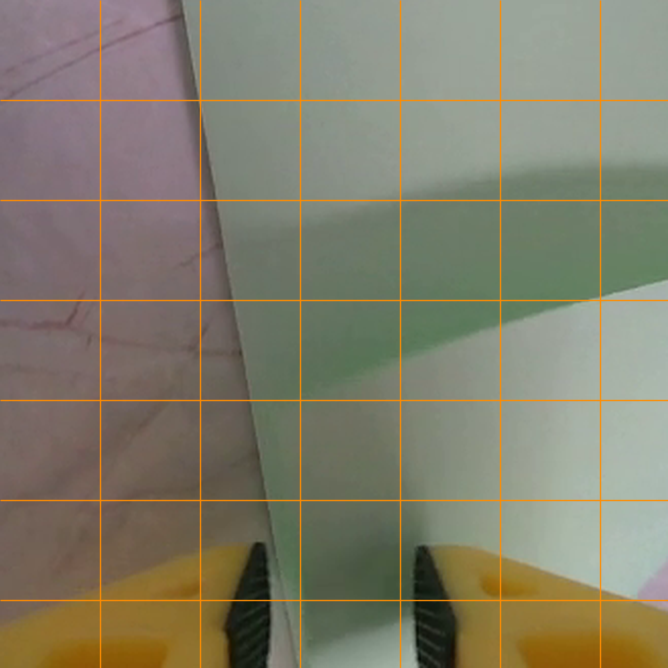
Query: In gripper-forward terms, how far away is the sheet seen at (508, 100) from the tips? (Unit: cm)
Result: About 3.2 cm.
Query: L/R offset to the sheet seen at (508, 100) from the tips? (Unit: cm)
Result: Right 2.1 cm.
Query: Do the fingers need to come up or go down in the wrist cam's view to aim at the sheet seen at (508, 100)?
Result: Up.
